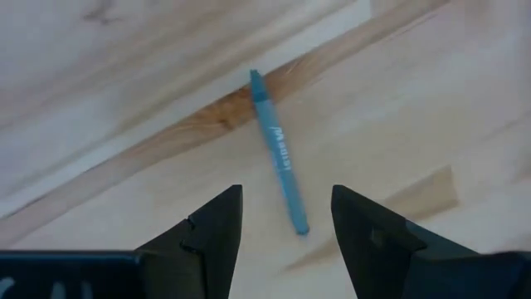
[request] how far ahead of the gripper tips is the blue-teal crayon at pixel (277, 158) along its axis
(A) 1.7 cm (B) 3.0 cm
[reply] (B) 3.0 cm
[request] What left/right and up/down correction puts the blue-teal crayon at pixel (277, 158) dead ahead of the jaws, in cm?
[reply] left 0.5 cm / up 0.6 cm
